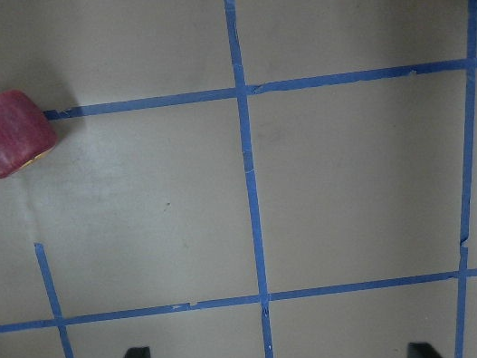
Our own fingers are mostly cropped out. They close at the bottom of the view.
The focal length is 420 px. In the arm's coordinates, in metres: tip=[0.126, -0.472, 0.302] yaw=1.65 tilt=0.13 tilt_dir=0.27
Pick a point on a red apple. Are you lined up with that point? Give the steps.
Red apple: at (6, 132)
Going straight down, the gripper lands at: (250, 193)
Offset right in the image: about -0.223 m
Offset up in the image: about 0.076 m
Image right, in the arm's axes = (cos(yaw), sin(yaw)) = (cos(1.65), sin(1.65)) = (-0.079, 0.997)
Image up, in the arm's axes = (-sin(yaw), cos(yaw)) = (-0.997, -0.079)
Move = offset right * image right + offset up * image up = -0.223 * (-0.079, 0.997) + 0.076 * (-0.997, -0.079) = (-0.058, -0.228) m
Goal = tip + move = (0.126, -0.472) + (-0.058, -0.228) = (0.068, -0.700) m
Length of the move = sqrt((-0.058)^2 + (-0.228)^2) = 0.235 m
Lined up (within 0.02 m)? 0.235 >= 0.02, so no
